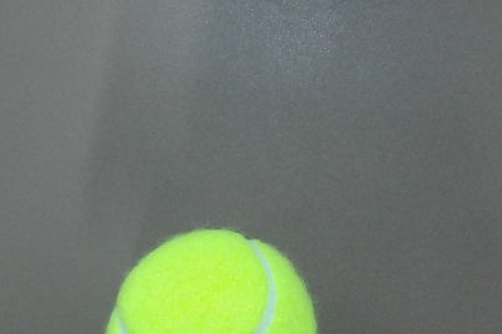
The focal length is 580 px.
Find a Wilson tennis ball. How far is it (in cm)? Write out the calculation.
Pixel: (211, 324)
Opposite edges: (111, 315), (314, 315)
Span in the image = 314 - 111 = 203 px
Actual span ≈ 6.5 cm
Depth = focal length * actual span / span in the image = 580 * 6.5 / 203 = 18.6 cm
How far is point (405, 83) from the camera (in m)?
0.252
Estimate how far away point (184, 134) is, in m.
0.247
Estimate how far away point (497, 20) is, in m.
0.258
